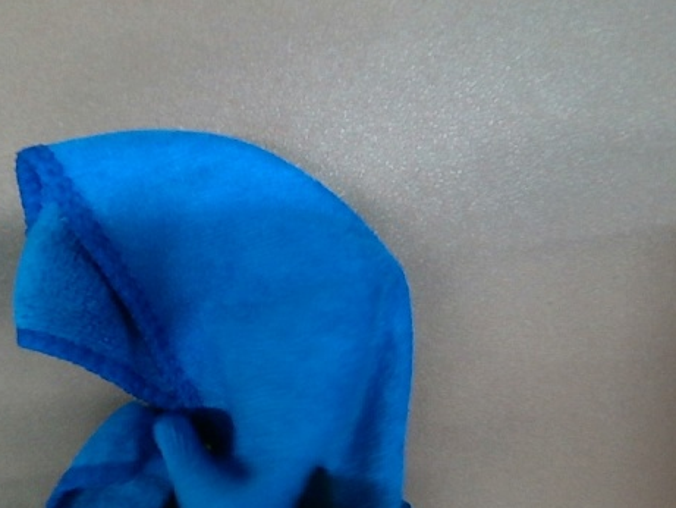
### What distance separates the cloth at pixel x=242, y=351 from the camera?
Approx. 126 mm.

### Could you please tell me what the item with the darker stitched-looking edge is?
It appears to be a piece of folded fabric, such as a cleaning cloth.

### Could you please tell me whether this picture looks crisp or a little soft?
The picture looks a little soft and grainy.

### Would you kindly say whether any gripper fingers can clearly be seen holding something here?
No gripper fingers can be clearly seen, so nothing is plainly being held.

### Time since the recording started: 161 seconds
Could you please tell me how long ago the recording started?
161 seconds ago

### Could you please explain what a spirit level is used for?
A spirit level is used to check whether a surface is perfectly horizontal or vertical.

